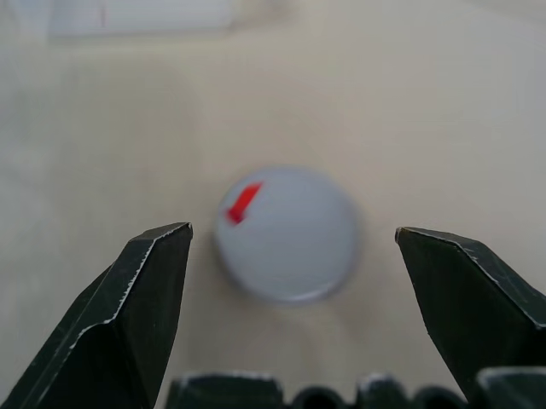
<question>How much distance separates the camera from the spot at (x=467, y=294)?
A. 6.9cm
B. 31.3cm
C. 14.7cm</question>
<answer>A.</answer>
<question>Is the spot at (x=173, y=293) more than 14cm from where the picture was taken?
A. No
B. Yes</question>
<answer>A.</answer>
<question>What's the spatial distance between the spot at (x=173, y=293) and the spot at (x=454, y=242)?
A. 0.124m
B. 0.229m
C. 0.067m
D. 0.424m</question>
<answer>C.</answer>
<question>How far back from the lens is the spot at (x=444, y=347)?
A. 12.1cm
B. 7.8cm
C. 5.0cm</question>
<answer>B.</answer>
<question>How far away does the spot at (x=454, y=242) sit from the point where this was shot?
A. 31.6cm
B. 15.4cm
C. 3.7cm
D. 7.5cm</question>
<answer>D.</answer>
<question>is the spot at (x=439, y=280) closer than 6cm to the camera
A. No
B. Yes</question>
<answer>A.</answer>
